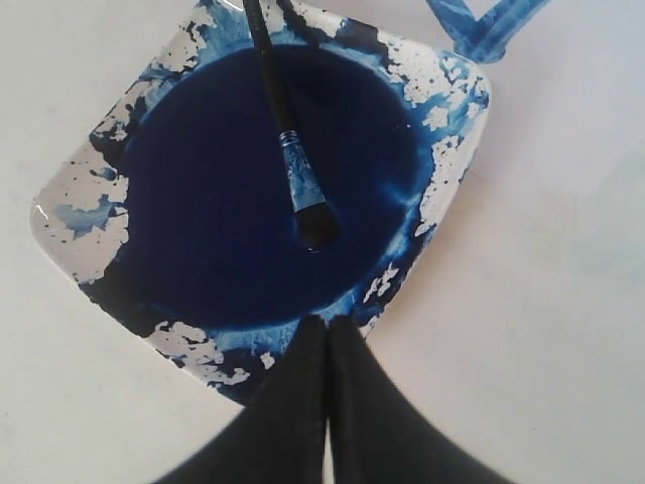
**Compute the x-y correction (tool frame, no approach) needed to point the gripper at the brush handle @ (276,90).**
left: 3.1 centimeters, up: 3.7 centimeters

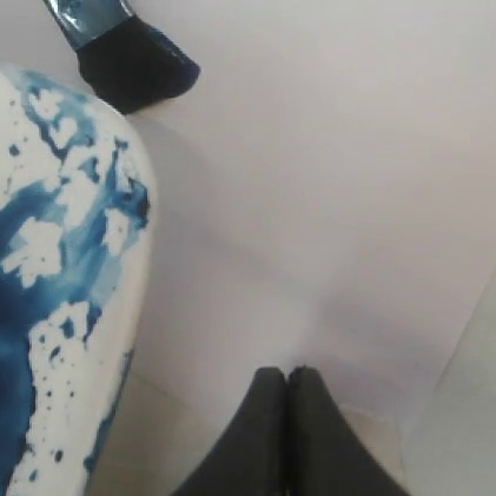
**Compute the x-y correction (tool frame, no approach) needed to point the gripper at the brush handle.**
left: 5.8 centimeters, up: 7.6 centimeters

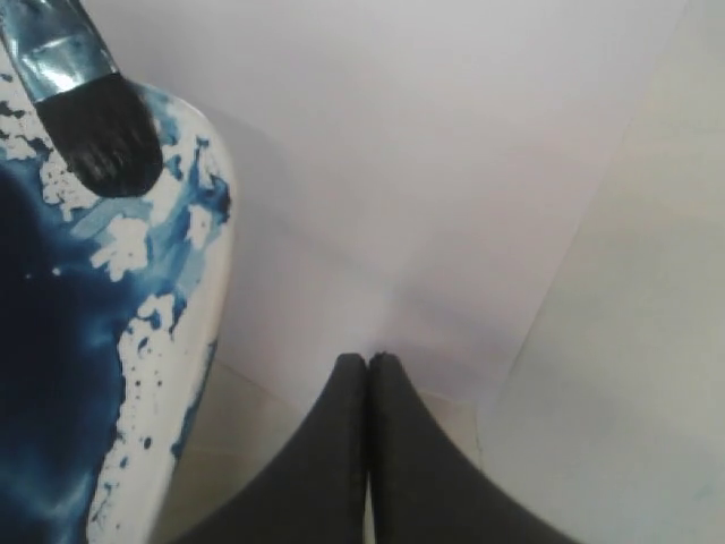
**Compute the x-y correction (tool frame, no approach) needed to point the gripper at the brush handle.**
left: 6.0 centimeters, up: 6.9 centimeters

